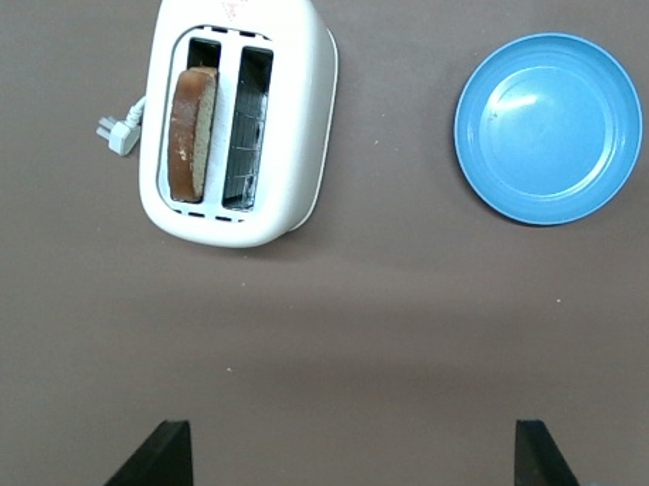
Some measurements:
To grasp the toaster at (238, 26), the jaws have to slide left.
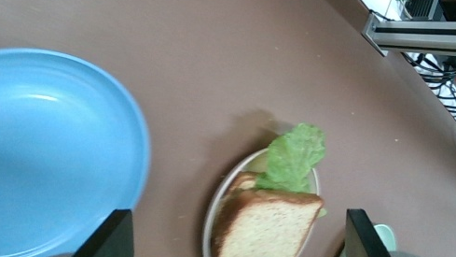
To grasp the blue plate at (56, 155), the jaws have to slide left.
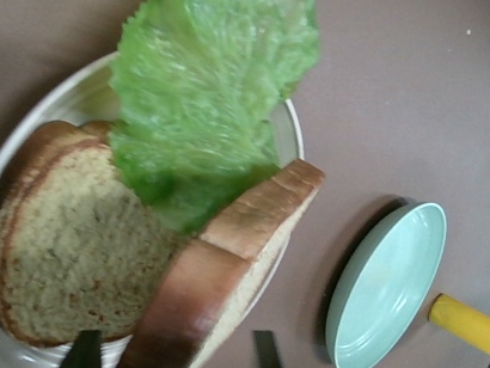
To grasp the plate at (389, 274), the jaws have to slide right.
